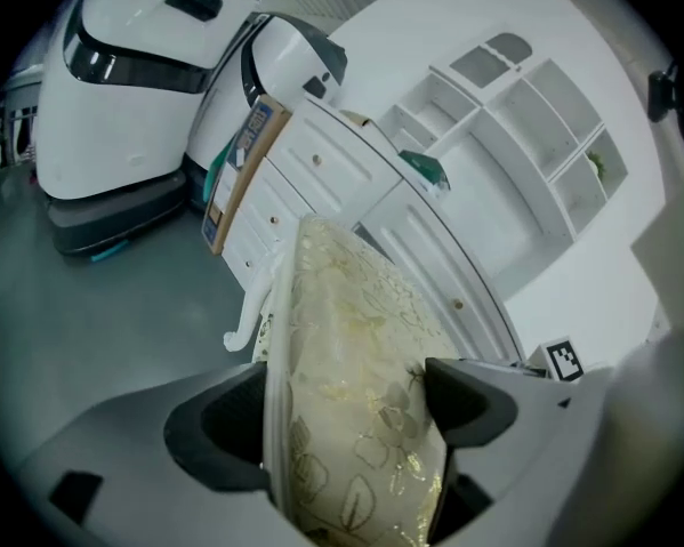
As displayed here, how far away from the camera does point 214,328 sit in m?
0.54

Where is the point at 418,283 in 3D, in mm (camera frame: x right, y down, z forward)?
(186, 25, 397)

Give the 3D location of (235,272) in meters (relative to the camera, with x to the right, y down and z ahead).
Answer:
(-0.469, -0.006, 0.698)

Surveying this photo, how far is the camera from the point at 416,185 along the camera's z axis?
0.34m

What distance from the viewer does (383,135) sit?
1.314 feet

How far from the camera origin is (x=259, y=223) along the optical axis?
557 mm

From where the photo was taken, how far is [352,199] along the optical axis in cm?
40.9

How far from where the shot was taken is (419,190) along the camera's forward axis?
1.116ft

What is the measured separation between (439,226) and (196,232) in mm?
997

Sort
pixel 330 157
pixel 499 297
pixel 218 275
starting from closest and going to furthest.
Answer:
pixel 499 297
pixel 330 157
pixel 218 275

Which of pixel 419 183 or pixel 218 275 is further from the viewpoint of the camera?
pixel 218 275

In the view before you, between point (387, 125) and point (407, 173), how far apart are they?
610mm

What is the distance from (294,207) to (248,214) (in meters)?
0.22

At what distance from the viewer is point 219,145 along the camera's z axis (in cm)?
57.6

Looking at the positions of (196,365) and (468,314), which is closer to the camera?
(468,314)

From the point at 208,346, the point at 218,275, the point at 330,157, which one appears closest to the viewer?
the point at 330,157

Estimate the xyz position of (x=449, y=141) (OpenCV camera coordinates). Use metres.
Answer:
(0.471, -0.593, 0.576)

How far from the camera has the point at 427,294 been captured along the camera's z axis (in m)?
0.39

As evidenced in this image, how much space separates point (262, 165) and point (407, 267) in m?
0.56

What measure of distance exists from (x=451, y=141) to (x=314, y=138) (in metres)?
0.66

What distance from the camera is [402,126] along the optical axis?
737 mm

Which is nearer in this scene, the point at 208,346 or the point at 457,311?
the point at 457,311

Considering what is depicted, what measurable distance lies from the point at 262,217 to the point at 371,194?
1.242 ft
